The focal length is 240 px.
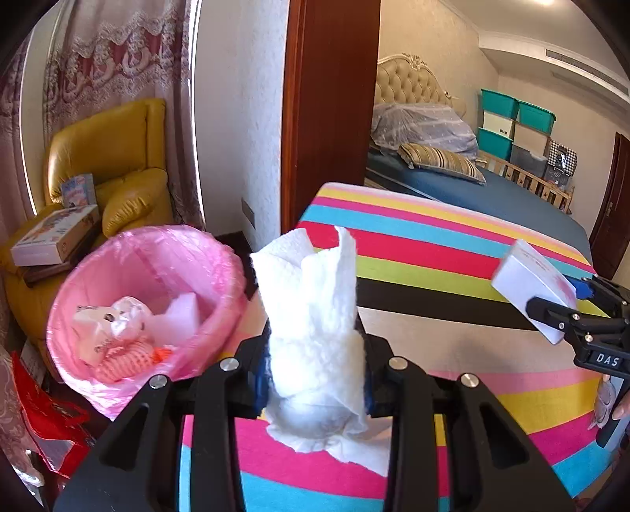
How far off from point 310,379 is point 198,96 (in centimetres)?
146.6

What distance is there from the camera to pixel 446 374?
0.560 feet

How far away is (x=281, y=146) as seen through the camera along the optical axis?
630 mm

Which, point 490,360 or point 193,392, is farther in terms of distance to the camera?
point 490,360

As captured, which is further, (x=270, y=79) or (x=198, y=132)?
(x=198, y=132)

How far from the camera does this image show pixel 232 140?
1.226 metres

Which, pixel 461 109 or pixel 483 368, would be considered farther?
pixel 461 109

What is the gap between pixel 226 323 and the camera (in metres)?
0.182

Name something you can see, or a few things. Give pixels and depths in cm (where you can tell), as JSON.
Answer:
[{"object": "bed", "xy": [473, 185], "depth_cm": 120.3}, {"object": "striped table", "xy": [453, 252], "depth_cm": 32.7}, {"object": "red bag", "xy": [47, 416]}, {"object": "yellow armchair", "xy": [113, 165]}, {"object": "pink bag", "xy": [130, 268], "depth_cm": 27.3}, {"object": "crumpled white paper towel", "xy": [315, 316], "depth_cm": 8.9}]

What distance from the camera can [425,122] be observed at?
152.2 cm

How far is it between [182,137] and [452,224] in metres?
1.508

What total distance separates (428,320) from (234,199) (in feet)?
4.705

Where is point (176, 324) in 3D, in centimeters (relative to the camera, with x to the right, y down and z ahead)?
(-17.1, 8.1, 25.8)

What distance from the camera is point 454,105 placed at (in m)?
2.143

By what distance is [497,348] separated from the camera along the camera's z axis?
18.7cm

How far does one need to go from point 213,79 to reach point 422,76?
6.578ft

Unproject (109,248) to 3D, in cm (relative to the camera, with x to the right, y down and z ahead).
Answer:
(-27.6, -1.4, 24.0)

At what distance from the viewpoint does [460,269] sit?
29.4cm
